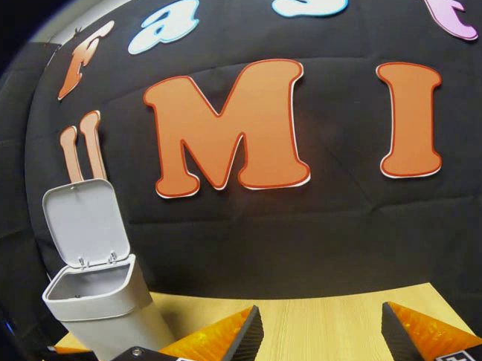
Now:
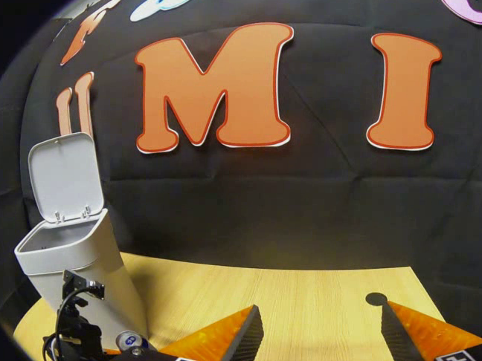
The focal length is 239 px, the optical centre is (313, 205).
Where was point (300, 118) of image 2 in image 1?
[315, 155]
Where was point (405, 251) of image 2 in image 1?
[423, 269]
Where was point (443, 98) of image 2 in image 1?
[446, 122]
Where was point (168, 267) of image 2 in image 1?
[194, 304]
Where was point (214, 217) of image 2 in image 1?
[240, 254]
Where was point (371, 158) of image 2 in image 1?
[386, 188]
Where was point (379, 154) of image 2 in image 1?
[393, 184]
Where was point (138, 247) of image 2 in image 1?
[163, 286]
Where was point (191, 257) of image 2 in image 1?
[217, 293]
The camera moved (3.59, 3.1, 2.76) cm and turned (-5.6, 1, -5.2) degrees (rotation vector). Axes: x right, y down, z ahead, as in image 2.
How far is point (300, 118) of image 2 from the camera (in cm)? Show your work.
In image 1: (315, 155)
Lens distortion: too large to triangulate
Depth: about 42.7 cm
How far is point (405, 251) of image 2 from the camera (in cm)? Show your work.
In image 1: (423, 269)
Lens distortion: too large to triangulate
Depth: about 58.0 cm
